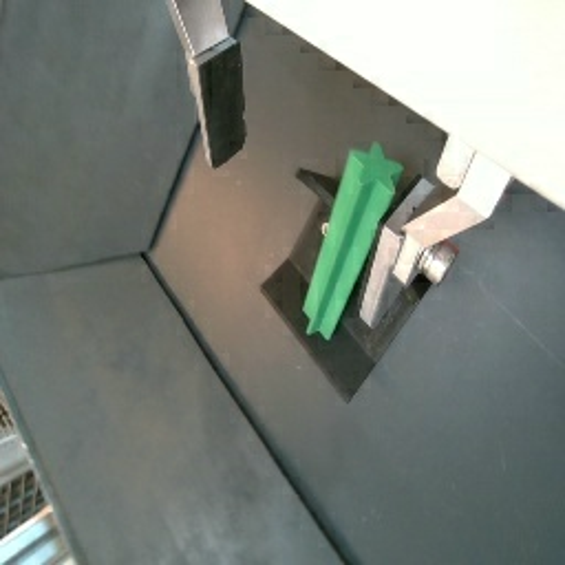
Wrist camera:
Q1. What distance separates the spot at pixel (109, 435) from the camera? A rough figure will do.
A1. 0.40 m

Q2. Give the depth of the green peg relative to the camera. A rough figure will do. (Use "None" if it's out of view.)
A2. 0.25 m

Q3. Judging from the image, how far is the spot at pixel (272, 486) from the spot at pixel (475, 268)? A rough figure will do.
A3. 0.27 m

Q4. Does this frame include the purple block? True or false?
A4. false

